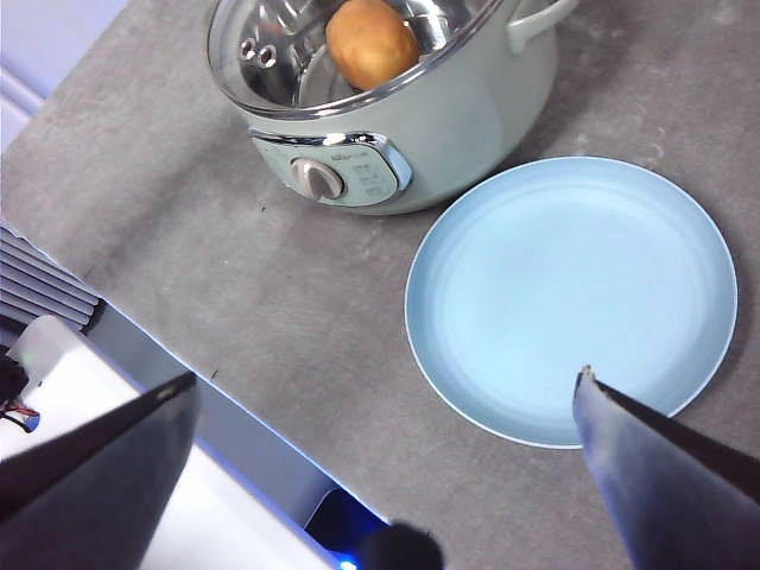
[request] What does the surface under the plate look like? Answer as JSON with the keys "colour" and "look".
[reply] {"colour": "grey", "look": "a flat, slightly mottled tabletop"}
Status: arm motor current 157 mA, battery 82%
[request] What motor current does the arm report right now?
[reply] The arm reports a motor current of 157 mA.
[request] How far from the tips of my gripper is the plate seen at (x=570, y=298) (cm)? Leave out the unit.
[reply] 25.3
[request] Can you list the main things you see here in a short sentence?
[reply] I see an electric pot with a round, brownish-orange item inside, a light blue plate, and gripper jaws near the edges.
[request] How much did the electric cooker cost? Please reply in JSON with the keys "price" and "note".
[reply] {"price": null, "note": "The photo doesn't show what the cooker cost, so I can't tell."}
